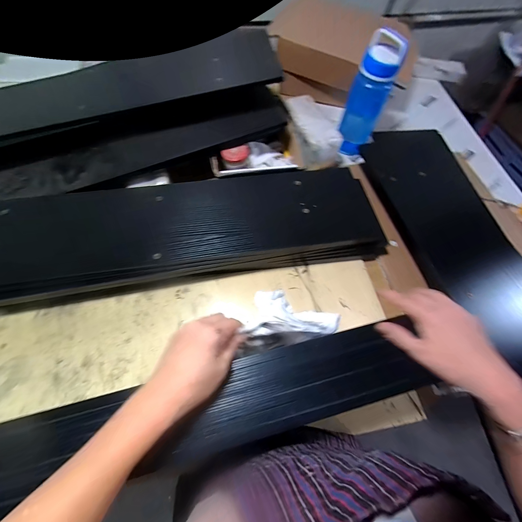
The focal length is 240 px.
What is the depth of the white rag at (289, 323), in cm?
36.1
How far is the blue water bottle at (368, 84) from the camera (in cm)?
69.4
